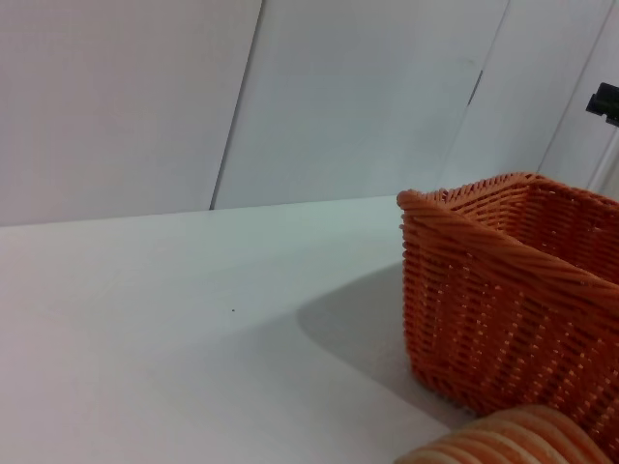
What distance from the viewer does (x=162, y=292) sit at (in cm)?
33.4

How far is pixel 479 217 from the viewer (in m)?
0.420

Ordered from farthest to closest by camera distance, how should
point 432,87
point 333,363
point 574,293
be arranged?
point 432,87 > point 333,363 > point 574,293

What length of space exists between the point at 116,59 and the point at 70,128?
4.9 cm

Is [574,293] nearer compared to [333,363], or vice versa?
[574,293]

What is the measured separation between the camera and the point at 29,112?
0.329m

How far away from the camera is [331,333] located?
1.143ft

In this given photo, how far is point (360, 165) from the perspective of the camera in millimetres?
604

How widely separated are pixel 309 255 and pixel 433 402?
0.556 feet

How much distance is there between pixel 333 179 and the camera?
58.3cm

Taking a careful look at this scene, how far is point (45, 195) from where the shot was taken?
0.361 m

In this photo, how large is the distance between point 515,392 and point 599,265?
24.8 centimetres

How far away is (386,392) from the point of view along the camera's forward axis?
1.007 ft

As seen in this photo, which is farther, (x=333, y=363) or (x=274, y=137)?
(x=274, y=137)

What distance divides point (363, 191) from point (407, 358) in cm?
31.7

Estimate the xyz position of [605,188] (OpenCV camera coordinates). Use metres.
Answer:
(0.627, -0.095, 1.232)

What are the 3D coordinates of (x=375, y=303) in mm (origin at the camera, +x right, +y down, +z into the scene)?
(50, 47, 407)

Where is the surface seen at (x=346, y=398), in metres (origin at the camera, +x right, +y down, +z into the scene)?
(0.021, 0.081, 0.291)

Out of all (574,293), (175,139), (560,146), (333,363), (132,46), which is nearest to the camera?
(574,293)

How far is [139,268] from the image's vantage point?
35.2 cm

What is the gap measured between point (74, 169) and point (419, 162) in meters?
0.428

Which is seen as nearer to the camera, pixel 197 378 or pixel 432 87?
pixel 197 378

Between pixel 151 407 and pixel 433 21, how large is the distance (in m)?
0.462
